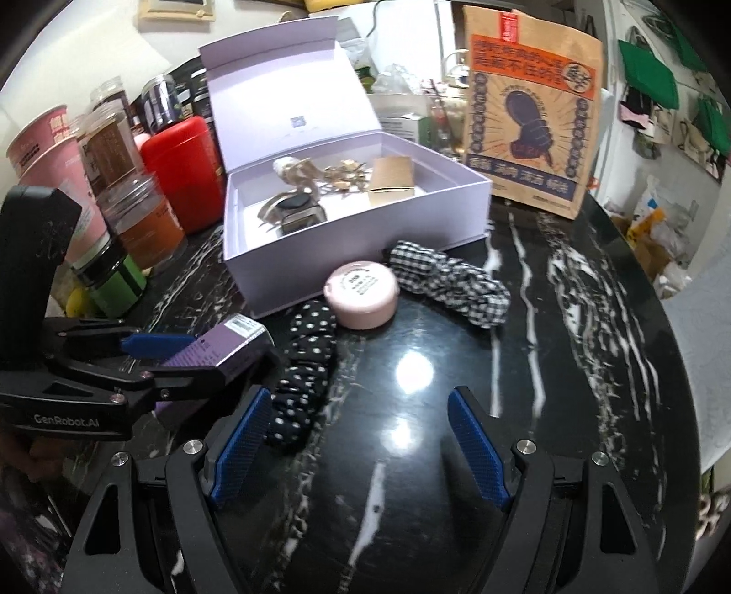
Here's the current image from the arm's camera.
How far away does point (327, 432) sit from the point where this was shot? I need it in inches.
5.8 inches.
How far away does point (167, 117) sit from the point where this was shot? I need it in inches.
10.2 inches.
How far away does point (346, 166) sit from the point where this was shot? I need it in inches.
12.7 inches.
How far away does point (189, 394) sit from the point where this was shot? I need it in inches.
4.8 inches.
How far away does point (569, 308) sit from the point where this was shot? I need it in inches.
7.0 inches.
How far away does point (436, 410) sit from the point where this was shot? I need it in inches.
5.8 inches.
